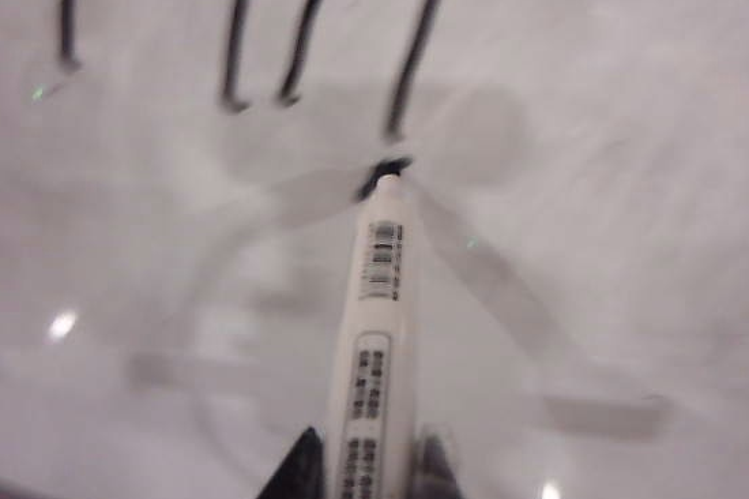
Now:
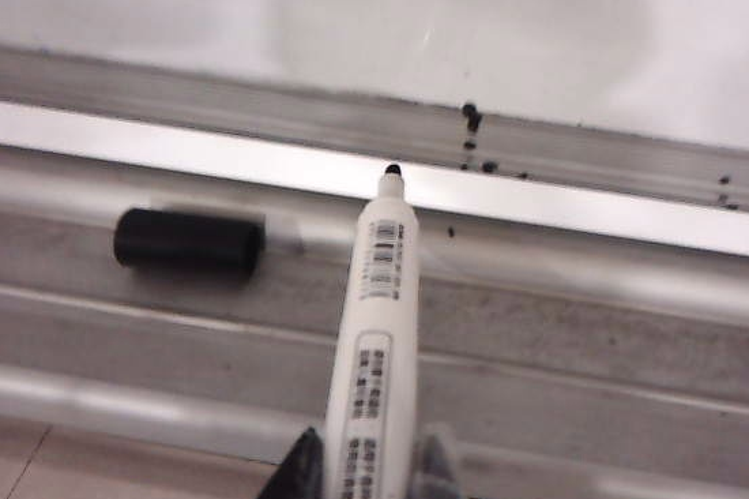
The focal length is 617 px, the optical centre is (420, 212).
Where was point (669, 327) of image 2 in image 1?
out of view
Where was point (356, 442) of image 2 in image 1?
moved
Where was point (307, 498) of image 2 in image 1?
on the gripper
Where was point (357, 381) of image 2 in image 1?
moved
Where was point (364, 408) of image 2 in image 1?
moved
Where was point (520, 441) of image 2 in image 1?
out of view
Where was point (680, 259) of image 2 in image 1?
out of view
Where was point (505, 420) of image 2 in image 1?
out of view
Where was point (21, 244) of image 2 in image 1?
out of view
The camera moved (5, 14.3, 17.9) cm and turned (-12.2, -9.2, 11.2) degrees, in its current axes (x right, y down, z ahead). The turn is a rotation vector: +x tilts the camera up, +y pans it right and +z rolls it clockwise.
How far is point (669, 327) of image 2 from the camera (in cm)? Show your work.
Match in image 1: out of view, so can't triangulate
Estimated depth ~ 15.7 cm
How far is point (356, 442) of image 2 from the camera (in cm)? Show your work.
Match in image 1: it moved, so can't triangulate
Estimated depth ~ 9.3 cm
